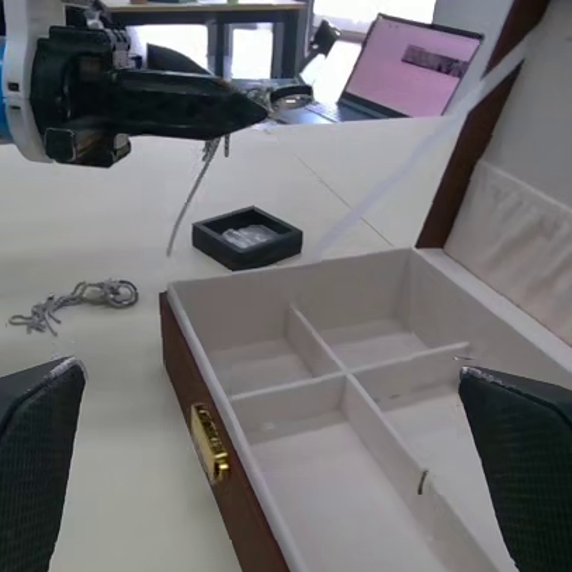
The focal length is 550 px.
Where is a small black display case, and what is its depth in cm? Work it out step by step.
Location: (229, 238)
Edges: (202, 252), (293, 226)
Span in pixels = sqrt((293 - 202)^2 + (252 - 226)^2) = 95 px
True span: about 7.9 cm
Depth = focal length * true span / span in pixels = 550 * 7.9 / 95 = 45.7 cm
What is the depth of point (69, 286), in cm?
41.6
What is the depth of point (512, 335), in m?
0.288
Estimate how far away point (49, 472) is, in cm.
8.2
